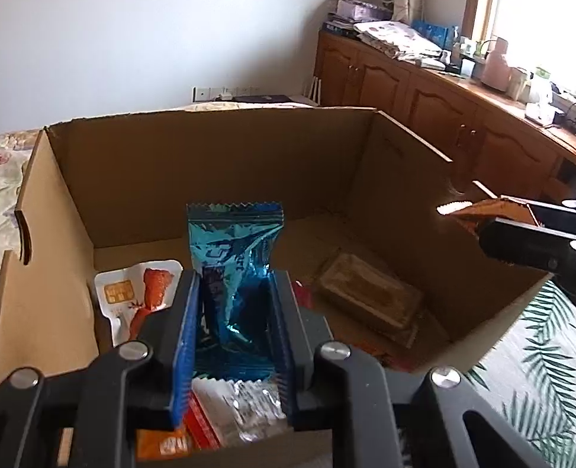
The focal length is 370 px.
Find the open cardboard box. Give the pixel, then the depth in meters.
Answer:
(405,173), 0.317 meters

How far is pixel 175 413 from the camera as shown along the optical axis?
0.227 ft

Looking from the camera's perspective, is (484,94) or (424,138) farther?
(424,138)

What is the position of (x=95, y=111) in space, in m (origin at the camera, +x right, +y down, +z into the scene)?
(-1.013, -0.636, 1.646)

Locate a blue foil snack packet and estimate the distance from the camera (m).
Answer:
(234, 268), 0.119 m

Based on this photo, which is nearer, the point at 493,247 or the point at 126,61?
the point at 493,247

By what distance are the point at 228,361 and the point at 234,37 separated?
1989 millimetres

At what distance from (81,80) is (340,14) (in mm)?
1470

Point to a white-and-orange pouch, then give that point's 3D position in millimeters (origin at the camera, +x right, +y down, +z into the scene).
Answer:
(136,298), at (-110, 50, 251)

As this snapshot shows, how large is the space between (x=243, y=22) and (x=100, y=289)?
1885mm

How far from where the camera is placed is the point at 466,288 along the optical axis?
0.269m

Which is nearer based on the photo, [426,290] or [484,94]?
[426,290]

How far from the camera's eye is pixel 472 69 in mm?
1438

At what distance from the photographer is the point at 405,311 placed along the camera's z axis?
28.2 centimetres

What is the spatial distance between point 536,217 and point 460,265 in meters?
0.122

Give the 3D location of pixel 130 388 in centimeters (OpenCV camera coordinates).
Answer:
(-3.3, 3.5, 7.0)

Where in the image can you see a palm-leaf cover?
(553, 363)

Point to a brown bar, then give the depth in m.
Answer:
[370,298], 0.289 m

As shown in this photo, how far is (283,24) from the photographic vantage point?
1824mm

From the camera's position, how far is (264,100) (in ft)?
6.590

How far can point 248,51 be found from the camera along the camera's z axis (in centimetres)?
184.1

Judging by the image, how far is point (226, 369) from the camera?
0.365ft
